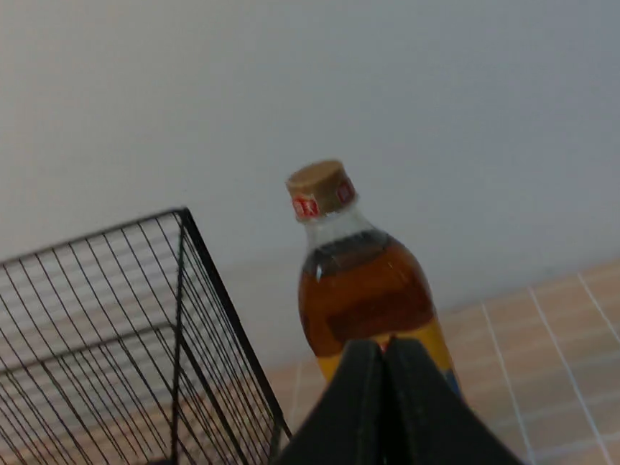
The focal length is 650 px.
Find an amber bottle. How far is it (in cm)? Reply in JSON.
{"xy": [361, 286], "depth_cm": 35.4}
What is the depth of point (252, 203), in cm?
60.3
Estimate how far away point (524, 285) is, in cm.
65.8
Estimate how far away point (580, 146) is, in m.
0.59
